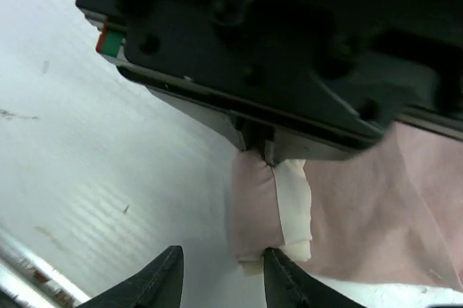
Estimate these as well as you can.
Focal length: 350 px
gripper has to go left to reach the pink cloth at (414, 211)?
no
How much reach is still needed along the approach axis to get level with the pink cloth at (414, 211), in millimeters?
26
